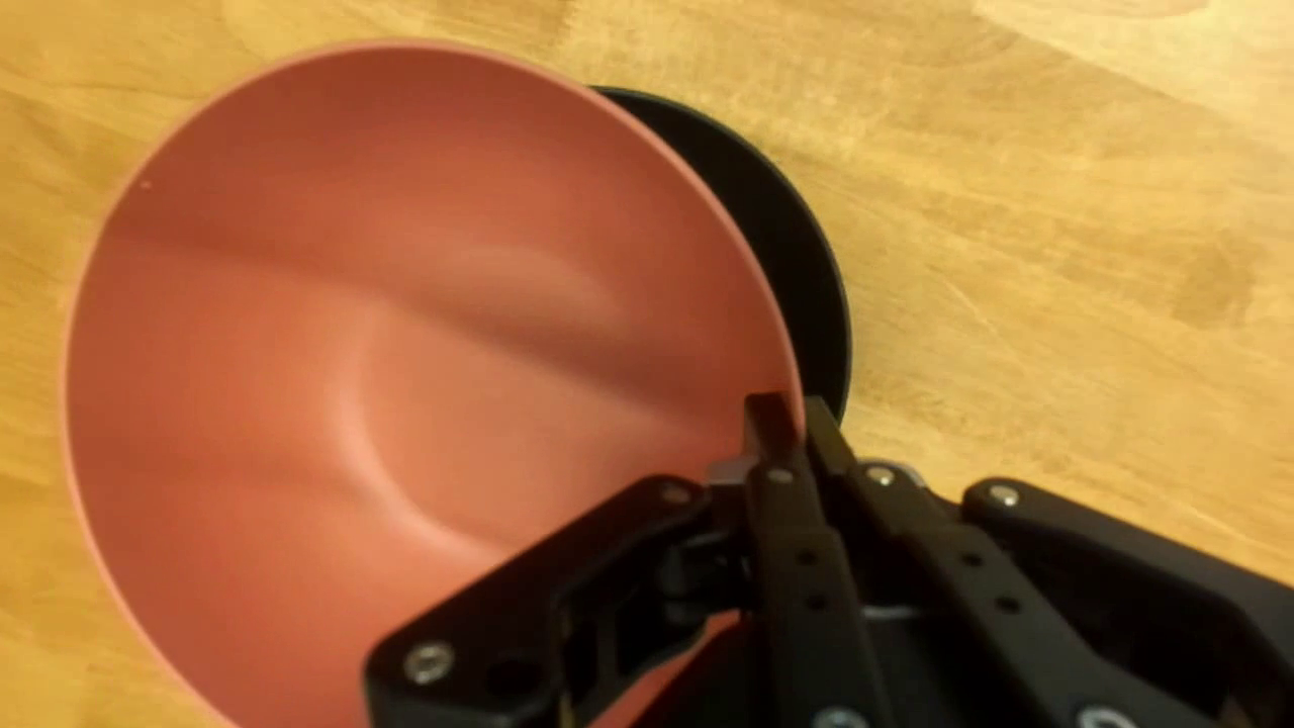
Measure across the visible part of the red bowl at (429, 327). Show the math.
True size ≈ 15.5 cm
Edge pixels: (97, 553), (660, 140)
Size in the image = √((660 − 97)² + (553 − 140)²) = 698 px
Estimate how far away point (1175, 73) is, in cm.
29.9
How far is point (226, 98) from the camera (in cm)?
14.6
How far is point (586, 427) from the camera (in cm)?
22.6
